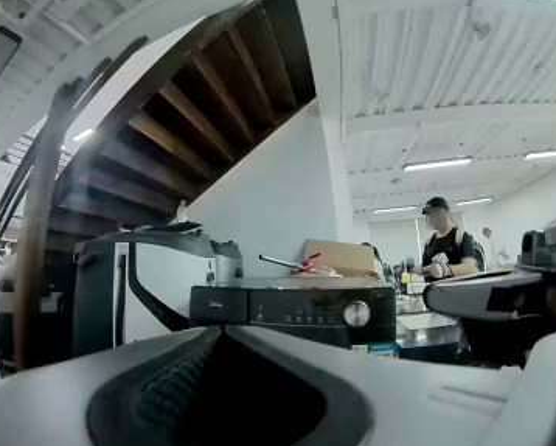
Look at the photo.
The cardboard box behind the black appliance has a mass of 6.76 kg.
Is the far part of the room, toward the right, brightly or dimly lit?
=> Brightly lit
is the point seen at (215,306) closer than 40 centimeters to the camera
Write 1 for yes and 0 for no.
=> 0
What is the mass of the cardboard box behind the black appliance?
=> The cardboard box has a mass of 6.76 kg.
What's the camera depth reading for pixel (180,190)? Roughly is fine.
=> Looks like 204 centimeters.
What distance separates pixel (137,277) from the point seen at (215,306)? Roughly is fine.
=> approx 45 centimeters
How far apart, point to point, are pixel (93,128) and pixel (47,45)? Roughly is fine.
=> About 98 centimeters, straight-line.
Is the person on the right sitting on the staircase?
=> No, the person is standing away from the staircase.
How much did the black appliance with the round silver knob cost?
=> The photo can't tell what the appliance cost.
